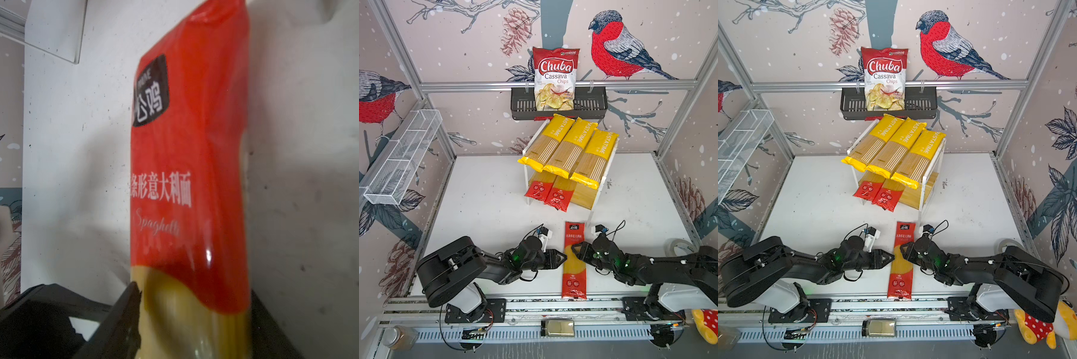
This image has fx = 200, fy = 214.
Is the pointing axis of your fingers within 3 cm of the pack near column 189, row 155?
no
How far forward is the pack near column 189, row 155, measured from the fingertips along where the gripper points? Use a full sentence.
Depth-wise, along the approach, the pack near column 189, row 155 lies in front of the fingers by 0.9 cm.
